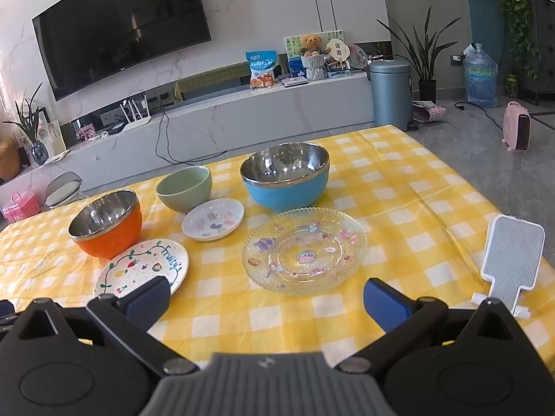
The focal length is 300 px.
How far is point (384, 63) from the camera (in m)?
1.479
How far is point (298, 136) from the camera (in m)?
1.799
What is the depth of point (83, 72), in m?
1.596
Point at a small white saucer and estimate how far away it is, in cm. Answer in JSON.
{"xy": [213, 219], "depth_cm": 46.3}
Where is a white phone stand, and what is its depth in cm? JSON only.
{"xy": [510, 254], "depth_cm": 22.3}
